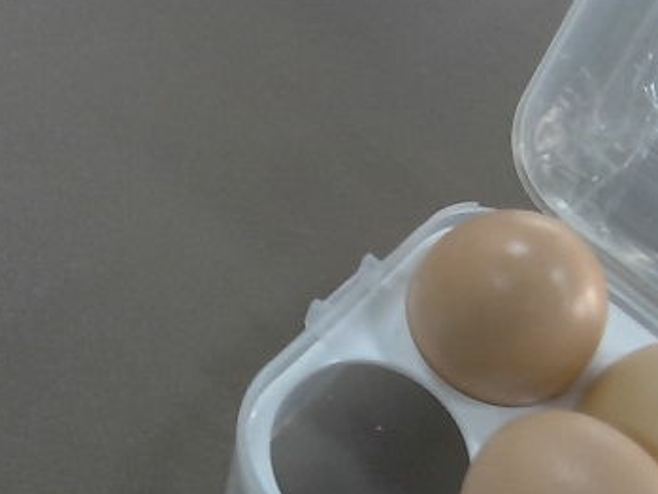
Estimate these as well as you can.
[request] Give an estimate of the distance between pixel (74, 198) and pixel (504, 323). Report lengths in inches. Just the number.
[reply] 4.8
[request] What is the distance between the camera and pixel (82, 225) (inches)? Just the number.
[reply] 9.1
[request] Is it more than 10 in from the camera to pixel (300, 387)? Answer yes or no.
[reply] no
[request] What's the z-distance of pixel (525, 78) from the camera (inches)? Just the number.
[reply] 12.3
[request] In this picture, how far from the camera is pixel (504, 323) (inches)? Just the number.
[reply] 6.9
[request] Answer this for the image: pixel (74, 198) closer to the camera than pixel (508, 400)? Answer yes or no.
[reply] no
